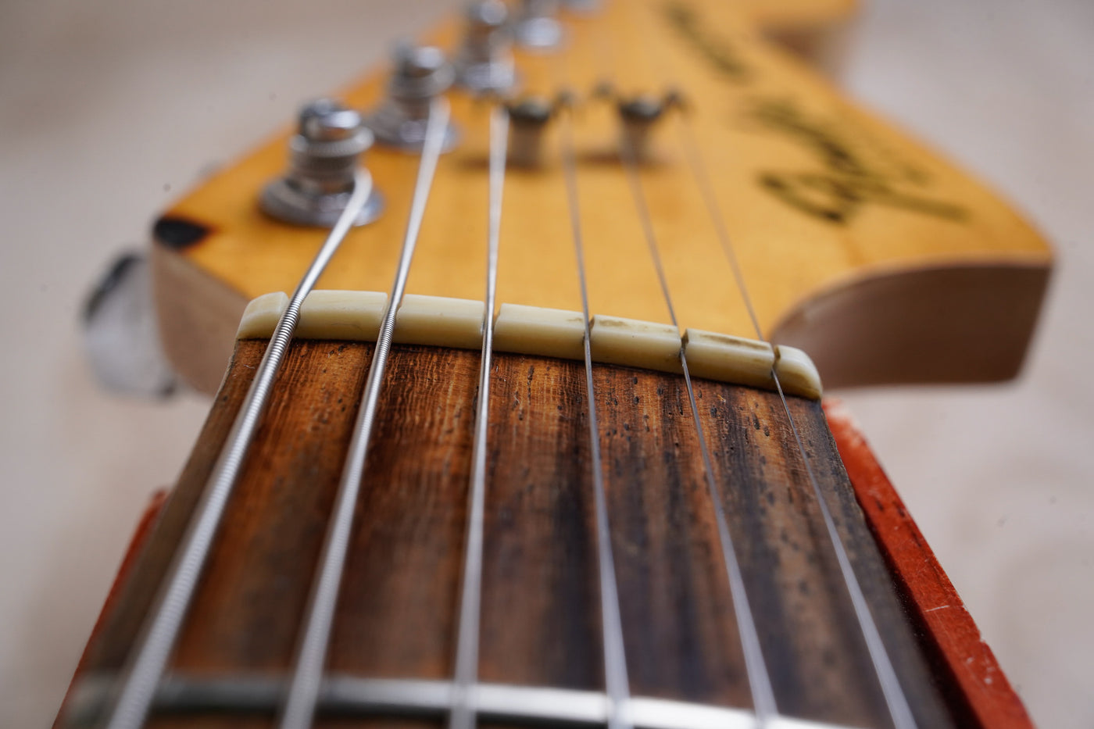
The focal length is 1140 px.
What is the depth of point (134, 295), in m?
0.147
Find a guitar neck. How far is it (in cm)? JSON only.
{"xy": [533, 544], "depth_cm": 6.9}
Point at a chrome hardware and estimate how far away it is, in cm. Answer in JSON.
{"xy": [322, 169], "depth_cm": 11.1}
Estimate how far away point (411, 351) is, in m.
0.083
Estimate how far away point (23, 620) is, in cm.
14.1
